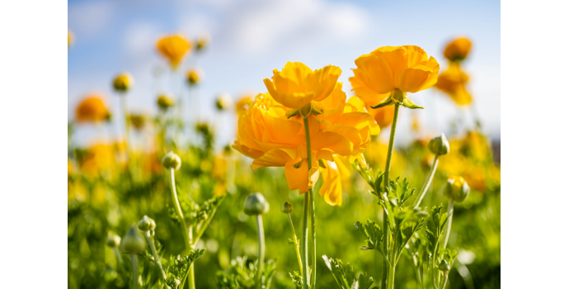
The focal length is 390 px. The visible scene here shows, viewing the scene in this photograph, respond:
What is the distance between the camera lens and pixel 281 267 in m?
1.12

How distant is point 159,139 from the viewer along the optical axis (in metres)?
1.30

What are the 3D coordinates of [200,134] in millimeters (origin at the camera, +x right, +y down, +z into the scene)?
(-267, -33, 1240)

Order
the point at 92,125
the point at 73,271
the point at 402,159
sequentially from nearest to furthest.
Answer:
the point at 73,271, the point at 92,125, the point at 402,159

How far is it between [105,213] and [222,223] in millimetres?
534

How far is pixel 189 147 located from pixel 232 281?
0.73 metres

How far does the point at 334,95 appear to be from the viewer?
45 cm

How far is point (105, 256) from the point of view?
1090mm

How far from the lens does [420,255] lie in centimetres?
52

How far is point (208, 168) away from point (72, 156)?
58cm

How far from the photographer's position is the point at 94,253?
1156 mm

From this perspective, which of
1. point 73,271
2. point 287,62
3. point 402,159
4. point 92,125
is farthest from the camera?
point 402,159

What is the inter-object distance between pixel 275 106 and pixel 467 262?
95 centimetres

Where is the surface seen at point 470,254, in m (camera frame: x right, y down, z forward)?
(0.55, 0.33, 1.15)

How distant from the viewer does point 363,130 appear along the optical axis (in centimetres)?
45

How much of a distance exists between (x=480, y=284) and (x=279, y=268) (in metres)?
0.57

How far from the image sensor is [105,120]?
1.42 metres

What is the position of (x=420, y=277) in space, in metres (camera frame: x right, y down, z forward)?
(0.18, 0.18, 0.52)

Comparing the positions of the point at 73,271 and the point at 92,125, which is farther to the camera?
the point at 92,125

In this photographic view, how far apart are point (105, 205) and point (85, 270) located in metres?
0.49

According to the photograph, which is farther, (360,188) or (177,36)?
(360,188)

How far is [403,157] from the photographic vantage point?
6.77ft
